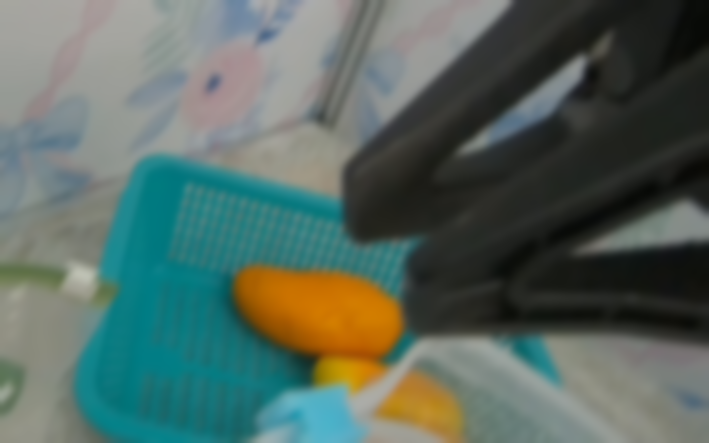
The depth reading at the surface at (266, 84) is 79.1cm.
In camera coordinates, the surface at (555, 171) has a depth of 8.3cm.
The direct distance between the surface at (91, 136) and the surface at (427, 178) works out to 57.4cm.
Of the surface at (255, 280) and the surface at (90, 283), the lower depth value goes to the surface at (90, 283).
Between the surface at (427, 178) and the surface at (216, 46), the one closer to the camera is the surface at (427, 178).
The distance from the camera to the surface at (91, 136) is 58.9cm.
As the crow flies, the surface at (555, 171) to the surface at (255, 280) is 50.3cm.
